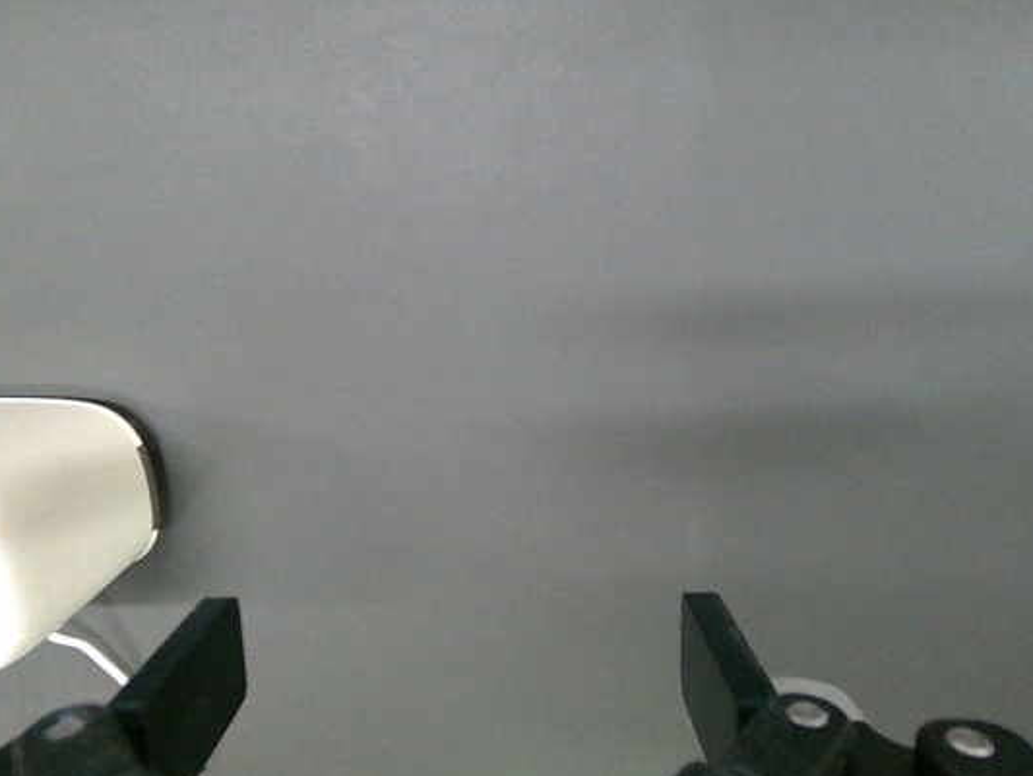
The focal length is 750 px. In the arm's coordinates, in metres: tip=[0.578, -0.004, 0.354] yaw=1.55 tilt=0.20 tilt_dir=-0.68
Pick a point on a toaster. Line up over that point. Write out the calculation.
Toaster: at (14, 526)
Spot straight below the gripper: (560, 323)
Error right in the image ≈ -0.317 m
Error up in the image ≈ -0.099 m
Image right, in the arm's axes = (cos(yaw), sin(yaw)) = (cos(1.55), sin(1.55)) = (0.021, 1.000)
Image up, in the arm's axes = (-sin(yaw), cos(yaw)) = (-1.000, 0.021)
Move = error right × image right + error up × image up = -0.317 × (0.021, 1.000) + (-0.099) × (-1.000, 0.021) = (0.092, -0.319) m
Goal = tip + move = (0.578, -0.004) + (0.092, -0.319) = (0.670, -0.323) m
Length of the move = √(0.092² + (-0.319)²) = 0.332 m
Lined up before moving (within 0.02 m)? 0.332 ≥ 0.02, so no
